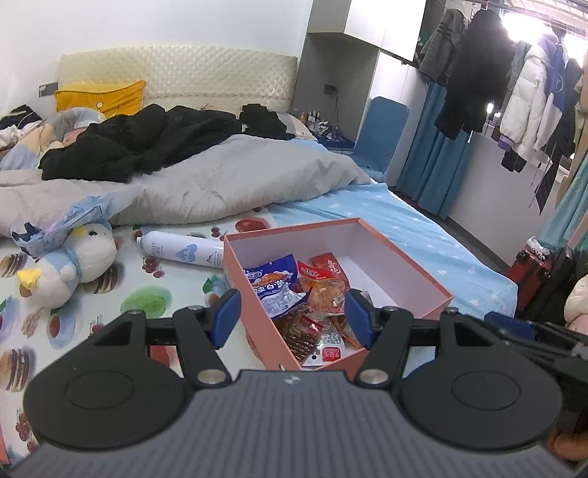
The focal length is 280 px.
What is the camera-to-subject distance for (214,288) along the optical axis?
544 mm

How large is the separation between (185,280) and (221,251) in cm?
10.1

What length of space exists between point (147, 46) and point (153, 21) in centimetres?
21.6

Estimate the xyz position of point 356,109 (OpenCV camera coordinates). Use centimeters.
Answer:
(50.5, -98.2, 203.1)

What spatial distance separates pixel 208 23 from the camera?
59.20 inches

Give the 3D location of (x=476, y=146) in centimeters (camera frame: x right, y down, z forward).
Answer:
(163.1, -75.7, 197.4)

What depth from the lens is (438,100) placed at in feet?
6.83

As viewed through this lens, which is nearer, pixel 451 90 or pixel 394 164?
pixel 451 90

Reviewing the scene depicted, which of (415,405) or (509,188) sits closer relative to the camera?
(415,405)

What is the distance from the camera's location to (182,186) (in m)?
0.72

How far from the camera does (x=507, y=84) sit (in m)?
1.05

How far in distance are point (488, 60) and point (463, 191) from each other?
56.62 inches

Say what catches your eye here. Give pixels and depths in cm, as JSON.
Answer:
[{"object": "plush duck", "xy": [70, 265], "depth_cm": 38.4}, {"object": "blue snack packet", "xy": [273, 281], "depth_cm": 53.4}, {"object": "pink cardboard box", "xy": [434, 294], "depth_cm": 49.1}, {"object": "red sachet", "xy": [326, 265], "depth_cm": 64.4}, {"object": "orange-red packet", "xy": [323, 290], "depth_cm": 51.8}, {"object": "white spray can", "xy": [183, 252], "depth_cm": 56.0}]

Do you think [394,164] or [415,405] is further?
[394,164]

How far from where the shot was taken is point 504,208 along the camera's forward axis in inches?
73.17

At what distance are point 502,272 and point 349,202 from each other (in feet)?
6.15

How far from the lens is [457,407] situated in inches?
1.70

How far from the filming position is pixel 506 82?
3.445 ft
